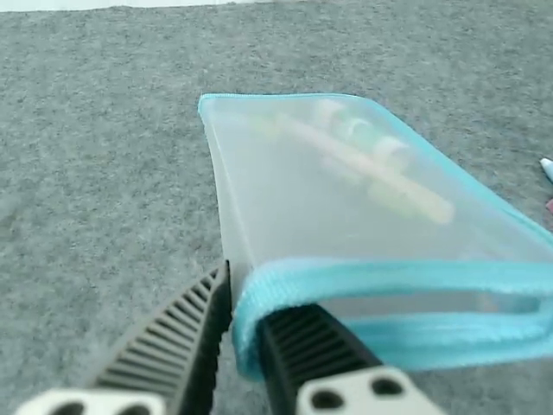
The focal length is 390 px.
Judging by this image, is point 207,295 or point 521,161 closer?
point 207,295

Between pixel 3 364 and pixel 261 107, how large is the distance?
7.69 inches

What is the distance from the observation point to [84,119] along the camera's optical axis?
25.8cm

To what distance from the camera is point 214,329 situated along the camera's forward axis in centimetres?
10.4

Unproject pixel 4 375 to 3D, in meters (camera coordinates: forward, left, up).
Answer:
(0.180, 0.126, -0.077)

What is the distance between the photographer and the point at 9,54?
294 mm

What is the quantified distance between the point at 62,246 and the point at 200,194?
79 millimetres

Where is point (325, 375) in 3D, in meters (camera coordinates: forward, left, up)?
(0.083, -0.011, -0.035)

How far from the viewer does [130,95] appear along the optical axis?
0.881 feet

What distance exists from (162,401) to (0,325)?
16.9 cm

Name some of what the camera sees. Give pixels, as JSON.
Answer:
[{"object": "cyan zipper band", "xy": [246, 332]}]

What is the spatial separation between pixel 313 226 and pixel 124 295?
0.102 m

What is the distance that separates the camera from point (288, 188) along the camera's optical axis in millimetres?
217

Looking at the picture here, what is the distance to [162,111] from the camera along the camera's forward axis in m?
0.261

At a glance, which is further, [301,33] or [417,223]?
[301,33]

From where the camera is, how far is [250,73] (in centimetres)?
27.9

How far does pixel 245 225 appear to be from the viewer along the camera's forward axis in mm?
204

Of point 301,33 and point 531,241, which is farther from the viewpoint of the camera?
point 301,33
